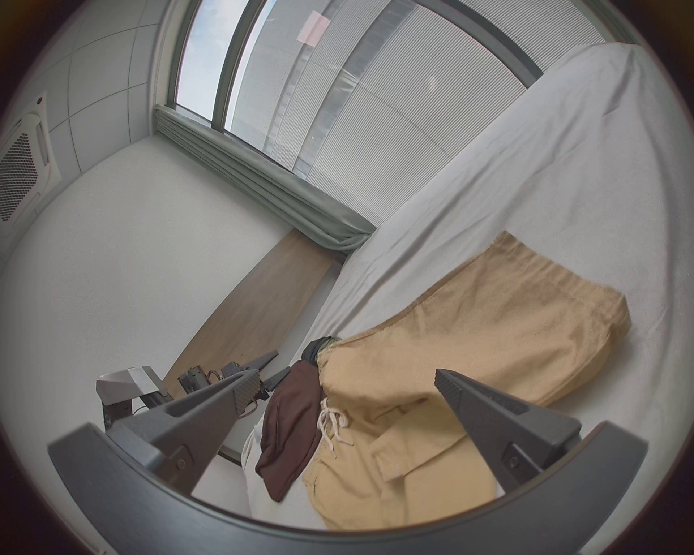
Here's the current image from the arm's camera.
foreground pick, point (261, 204) vs point (498, 151) ... point (498, 151)
farther item, point (257, 268) vs point (457, 339) ... point (257, 268)
point (511, 247) camera distance ... 8.1 in
point (258, 181) camera depth ... 46.1 in
point (350, 259) → point (457, 339) length ... 42.4 in
point (350, 259) camera range ... 49.6 in
